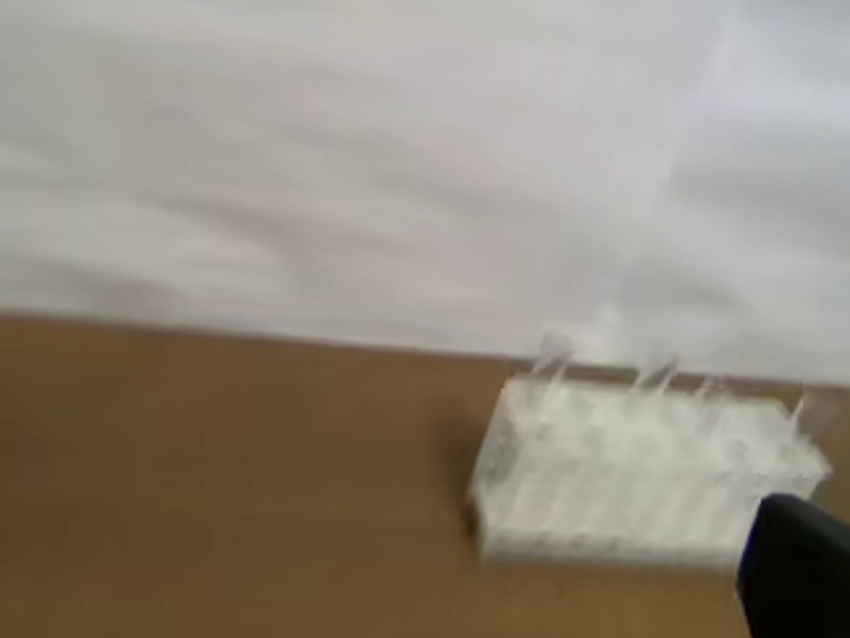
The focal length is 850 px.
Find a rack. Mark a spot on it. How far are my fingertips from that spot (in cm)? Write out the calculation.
Where the fingertips would meet: at (324, 548), depth ≈ 9.6 cm
Rack: at (644, 473), depth ≈ 46.6 cm
Ahead = object depth − fingertip depth = 46.6 − 9.6 = 37.0 cm
Right of the fingertips ≈ 17.7 cm
Down from the fingertips ≈ 9.6 cm
Total distance = √(ahead² + right² + down²) = √(37.0² + 17.7² + 9.6²) = 42.1 cm
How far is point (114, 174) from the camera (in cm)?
56.3
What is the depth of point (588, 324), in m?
0.65
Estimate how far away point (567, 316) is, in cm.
64.1
